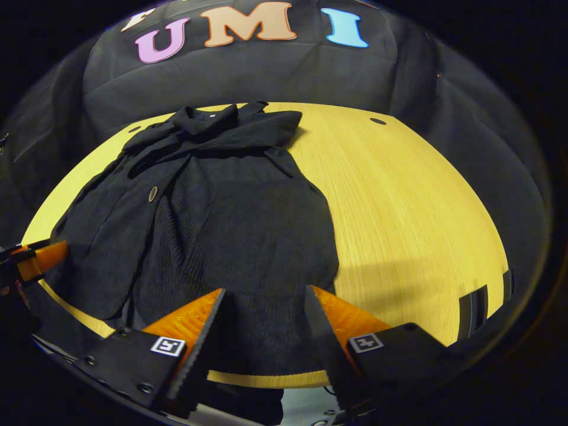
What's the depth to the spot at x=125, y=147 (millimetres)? Approximately 277 millimetres
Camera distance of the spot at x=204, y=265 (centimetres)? Approximately 15.9 centimetres
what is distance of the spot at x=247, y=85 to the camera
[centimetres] Approximately 59.2 centimetres
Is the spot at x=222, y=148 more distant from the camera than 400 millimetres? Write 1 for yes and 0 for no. 0
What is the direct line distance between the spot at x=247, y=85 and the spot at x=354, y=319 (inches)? Approximately 32.3 inches
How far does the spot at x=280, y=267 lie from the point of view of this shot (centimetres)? Approximately 16.3 centimetres
